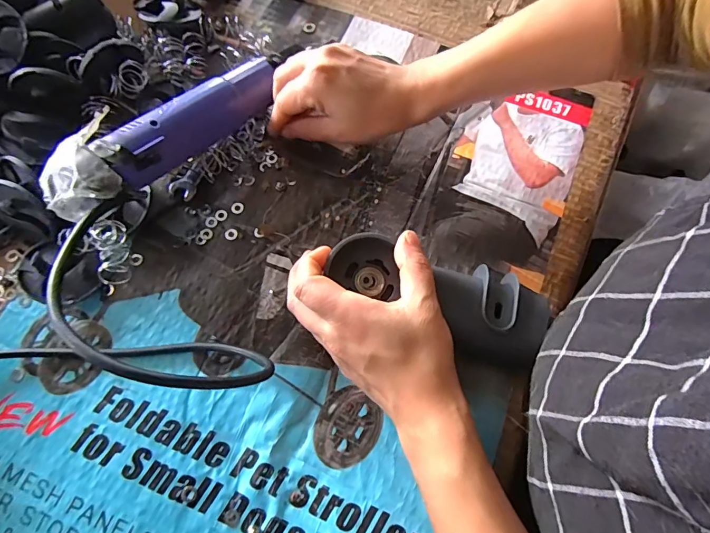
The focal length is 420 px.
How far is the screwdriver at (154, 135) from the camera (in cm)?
32.0
